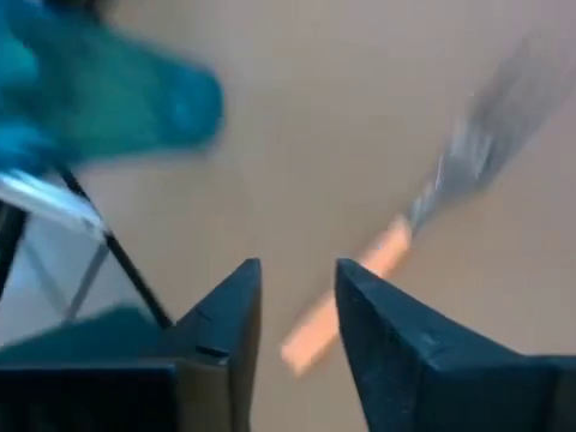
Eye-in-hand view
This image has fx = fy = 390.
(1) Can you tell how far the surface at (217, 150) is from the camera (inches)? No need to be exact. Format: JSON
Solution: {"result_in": 11}
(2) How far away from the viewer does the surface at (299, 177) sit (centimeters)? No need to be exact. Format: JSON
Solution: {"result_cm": 24}
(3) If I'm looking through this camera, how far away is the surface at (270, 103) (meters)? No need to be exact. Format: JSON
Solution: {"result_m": 0.25}
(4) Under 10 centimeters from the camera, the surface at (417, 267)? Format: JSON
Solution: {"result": false}
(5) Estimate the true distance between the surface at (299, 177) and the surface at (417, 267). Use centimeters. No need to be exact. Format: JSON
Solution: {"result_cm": 9}
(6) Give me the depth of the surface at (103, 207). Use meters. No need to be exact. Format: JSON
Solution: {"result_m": 0.35}
